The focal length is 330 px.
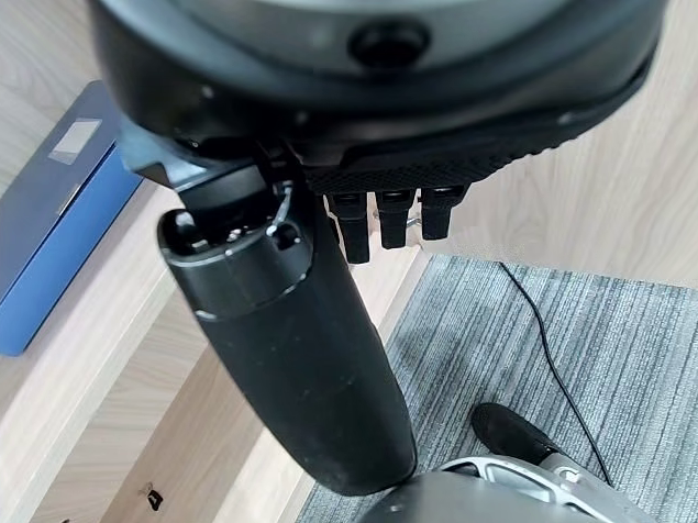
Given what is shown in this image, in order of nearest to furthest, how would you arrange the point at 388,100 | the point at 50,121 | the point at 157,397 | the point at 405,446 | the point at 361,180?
the point at 388,100 → the point at 361,180 → the point at 405,446 → the point at 50,121 → the point at 157,397

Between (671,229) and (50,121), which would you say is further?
(50,121)

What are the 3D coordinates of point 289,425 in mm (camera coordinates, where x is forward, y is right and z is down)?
(80, -15, 40)

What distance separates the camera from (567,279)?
22.60 inches

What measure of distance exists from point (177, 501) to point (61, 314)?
45.8cm

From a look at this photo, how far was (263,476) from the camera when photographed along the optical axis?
1.745 ft

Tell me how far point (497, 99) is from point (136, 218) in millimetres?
348

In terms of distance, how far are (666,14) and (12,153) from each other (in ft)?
2.09

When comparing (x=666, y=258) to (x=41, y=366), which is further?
(x=666, y=258)

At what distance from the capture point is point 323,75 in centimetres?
4.5

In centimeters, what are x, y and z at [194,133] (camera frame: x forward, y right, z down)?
(5.4, -2.5, -2.0)

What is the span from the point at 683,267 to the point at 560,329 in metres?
0.18

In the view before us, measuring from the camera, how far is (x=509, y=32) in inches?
1.65

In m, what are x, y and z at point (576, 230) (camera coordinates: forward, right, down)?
(0.411, 0.278, -0.038)

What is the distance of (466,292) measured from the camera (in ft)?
2.09

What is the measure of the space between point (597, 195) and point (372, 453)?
1.201ft

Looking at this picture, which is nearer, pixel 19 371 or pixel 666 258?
pixel 19 371

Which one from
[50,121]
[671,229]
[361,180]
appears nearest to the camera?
[361,180]

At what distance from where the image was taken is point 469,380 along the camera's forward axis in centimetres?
57.2

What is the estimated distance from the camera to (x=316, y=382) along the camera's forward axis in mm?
75

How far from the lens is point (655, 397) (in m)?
0.46

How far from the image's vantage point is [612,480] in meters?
0.44

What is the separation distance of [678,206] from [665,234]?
0.193ft
